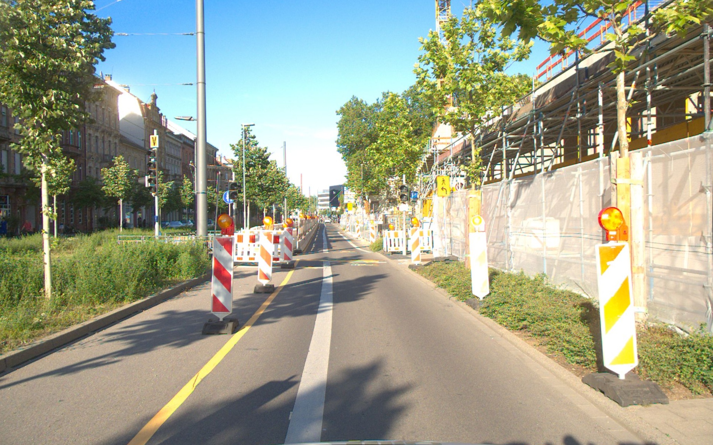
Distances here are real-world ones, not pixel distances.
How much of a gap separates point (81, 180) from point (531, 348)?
73.8 m

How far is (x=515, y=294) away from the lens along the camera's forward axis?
32.0 ft

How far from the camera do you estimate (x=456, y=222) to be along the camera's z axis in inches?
773

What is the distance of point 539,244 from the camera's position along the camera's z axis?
12064mm

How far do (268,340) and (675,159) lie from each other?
17.5 ft

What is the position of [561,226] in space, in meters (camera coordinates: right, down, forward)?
(4.13, 0.14, 12.45)

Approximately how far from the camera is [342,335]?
8.06 metres

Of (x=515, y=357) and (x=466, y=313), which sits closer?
(x=515, y=357)

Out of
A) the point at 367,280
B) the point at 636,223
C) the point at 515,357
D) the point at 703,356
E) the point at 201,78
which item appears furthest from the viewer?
the point at 201,78

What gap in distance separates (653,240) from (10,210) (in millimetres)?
61013

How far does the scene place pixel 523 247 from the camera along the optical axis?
12792 millimetres

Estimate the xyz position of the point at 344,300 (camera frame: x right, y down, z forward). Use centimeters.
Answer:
(-35, 150, 1153)

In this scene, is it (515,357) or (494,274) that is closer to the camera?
(515,357)

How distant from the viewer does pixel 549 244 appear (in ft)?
36.9

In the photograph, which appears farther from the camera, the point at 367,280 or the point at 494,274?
the point at 367,280

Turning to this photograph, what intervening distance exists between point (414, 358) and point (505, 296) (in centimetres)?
360

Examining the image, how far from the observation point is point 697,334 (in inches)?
223

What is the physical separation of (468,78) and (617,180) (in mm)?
8085

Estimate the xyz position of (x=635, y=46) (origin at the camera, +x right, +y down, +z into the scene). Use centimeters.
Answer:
(305, -183, 668)

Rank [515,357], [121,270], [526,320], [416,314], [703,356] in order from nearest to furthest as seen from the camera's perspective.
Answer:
1. [703,356]
2. [515,357]
3. [526,320]
4. [416,314]
5. [121,270]

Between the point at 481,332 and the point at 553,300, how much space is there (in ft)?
4.76

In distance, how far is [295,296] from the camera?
40.0 feet

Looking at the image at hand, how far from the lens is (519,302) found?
361 inches
